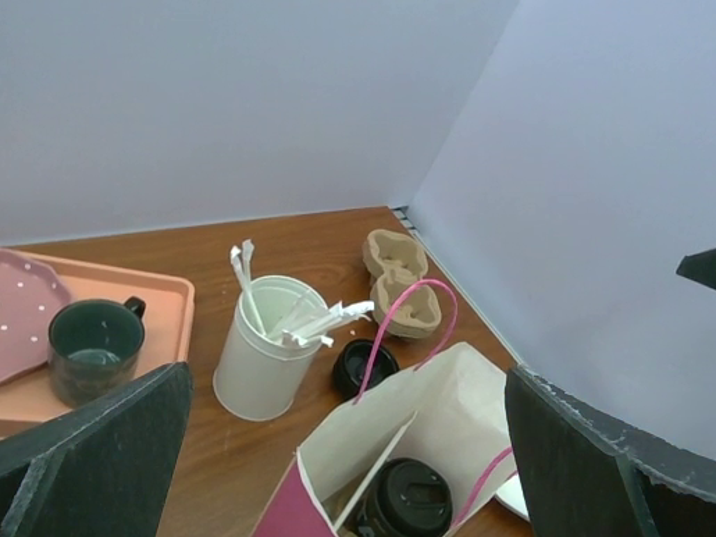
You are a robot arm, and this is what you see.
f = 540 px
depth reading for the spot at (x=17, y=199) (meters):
0.693
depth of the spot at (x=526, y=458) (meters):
0.127
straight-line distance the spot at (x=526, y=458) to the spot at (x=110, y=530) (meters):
0.091
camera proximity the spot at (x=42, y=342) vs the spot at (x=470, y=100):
spot at (x=42, y=342)
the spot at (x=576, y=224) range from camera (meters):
0.884
